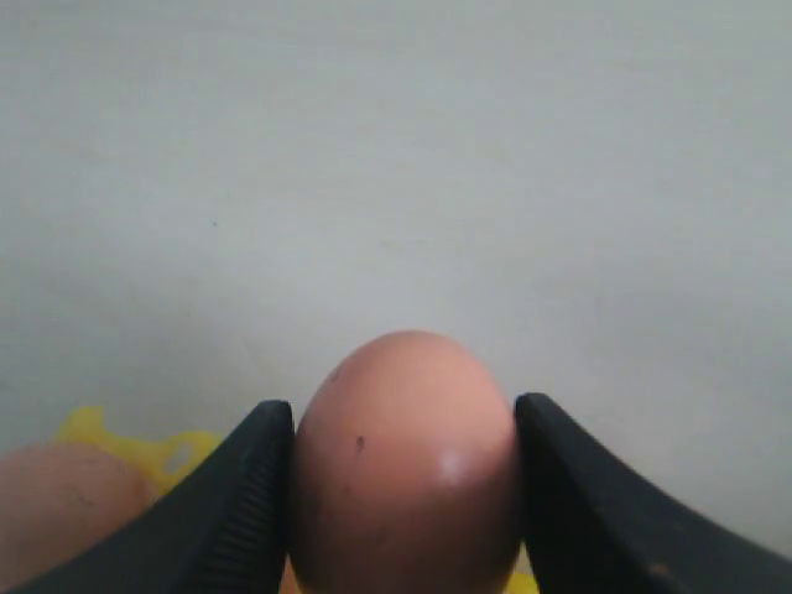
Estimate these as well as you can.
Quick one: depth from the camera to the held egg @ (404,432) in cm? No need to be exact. 10
